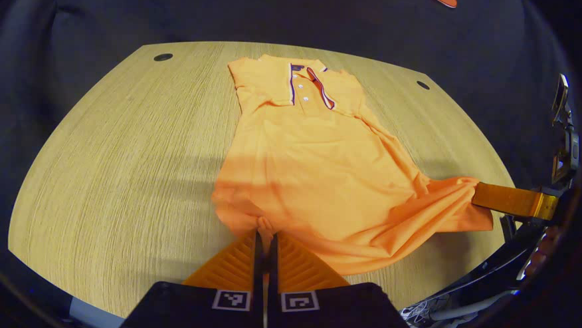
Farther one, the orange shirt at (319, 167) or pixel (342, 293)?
I'd go with the orange shirt at (319, 167).
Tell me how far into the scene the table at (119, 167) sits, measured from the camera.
About 22.0 cm.
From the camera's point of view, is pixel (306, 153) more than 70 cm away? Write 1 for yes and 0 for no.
0
